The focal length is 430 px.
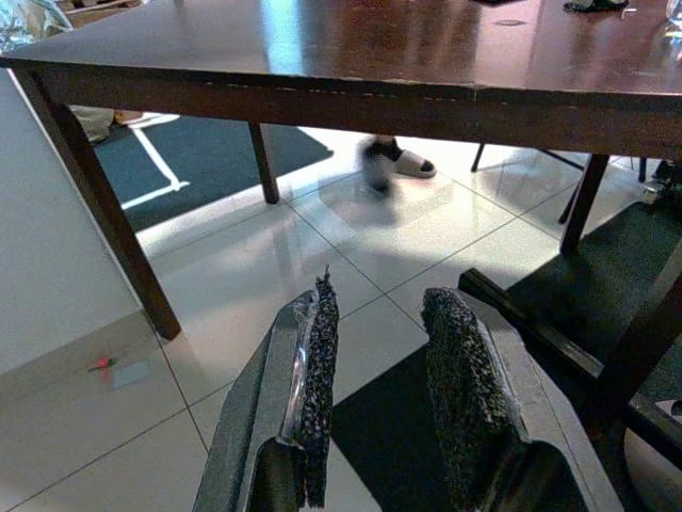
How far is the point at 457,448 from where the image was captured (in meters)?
0.084

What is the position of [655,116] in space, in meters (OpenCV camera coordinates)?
(0.285, -0.128, 0.396)

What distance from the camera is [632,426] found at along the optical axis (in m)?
0.726

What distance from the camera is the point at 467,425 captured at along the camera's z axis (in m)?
0.080

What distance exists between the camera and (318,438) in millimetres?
72

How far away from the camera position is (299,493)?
2.90 inches

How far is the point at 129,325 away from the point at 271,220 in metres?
0.516

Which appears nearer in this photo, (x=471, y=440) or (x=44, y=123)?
(x=471, y=440)

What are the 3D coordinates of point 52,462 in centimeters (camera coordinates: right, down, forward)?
(-58.7, 41.2, 85.0)

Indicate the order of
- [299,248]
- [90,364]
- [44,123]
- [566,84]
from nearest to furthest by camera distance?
1. [566,84]
2. [44,123]
3. [90,364]
4. [299,248]

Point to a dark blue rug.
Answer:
(203, 161)

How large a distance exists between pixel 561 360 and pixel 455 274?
367 millimetres

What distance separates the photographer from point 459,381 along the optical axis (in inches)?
3.34

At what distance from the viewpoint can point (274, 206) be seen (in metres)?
1.400

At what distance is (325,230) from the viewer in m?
1.292

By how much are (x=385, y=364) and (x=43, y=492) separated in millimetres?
710

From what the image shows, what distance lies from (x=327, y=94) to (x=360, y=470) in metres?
0.655

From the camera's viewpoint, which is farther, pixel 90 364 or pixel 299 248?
pixel 299 248
